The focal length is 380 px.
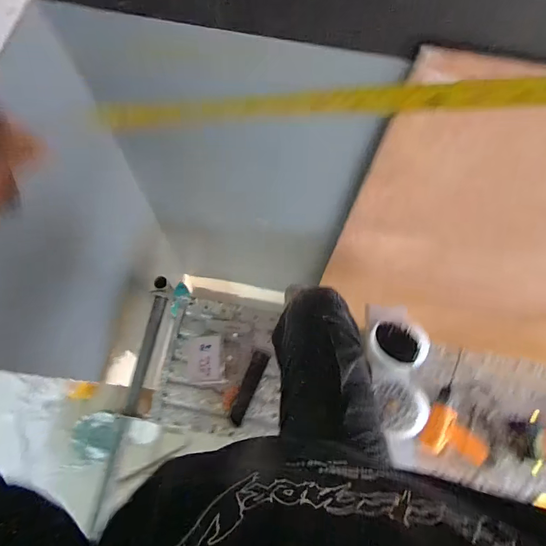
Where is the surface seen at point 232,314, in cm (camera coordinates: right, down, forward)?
(-12.9, 13.4, 121.0)

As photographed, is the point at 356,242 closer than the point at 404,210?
No

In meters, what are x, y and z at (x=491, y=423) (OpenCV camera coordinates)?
(0.641, 0.442, 1.113)

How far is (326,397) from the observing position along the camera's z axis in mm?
602

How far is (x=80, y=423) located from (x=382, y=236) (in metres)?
2.38

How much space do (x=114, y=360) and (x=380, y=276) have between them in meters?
0.93

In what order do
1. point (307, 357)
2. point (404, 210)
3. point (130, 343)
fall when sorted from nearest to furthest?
point (307, 357) < point (404, 210) < point (130, 343)

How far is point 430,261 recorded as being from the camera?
1145mm

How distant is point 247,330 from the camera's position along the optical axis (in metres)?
1.18

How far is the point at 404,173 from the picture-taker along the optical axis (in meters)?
0.80

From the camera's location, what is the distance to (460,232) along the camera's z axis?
3.219 ft

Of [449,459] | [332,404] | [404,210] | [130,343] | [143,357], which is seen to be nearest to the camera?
[332,404]

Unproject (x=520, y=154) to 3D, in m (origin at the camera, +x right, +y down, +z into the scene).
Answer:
(0.477, -0.228, 0.729)

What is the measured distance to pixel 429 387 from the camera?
108.3 cm

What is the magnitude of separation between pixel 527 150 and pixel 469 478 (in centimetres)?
85.8

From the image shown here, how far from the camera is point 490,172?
0.78 m

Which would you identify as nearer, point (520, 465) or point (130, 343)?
point (520, 465)

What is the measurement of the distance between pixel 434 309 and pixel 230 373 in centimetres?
72.9

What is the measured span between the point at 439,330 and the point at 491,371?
22.6cm

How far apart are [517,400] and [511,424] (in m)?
0.08

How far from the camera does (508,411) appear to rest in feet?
3.69

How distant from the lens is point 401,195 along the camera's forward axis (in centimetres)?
88.0

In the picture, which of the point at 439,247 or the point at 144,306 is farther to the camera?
the point at 144,306
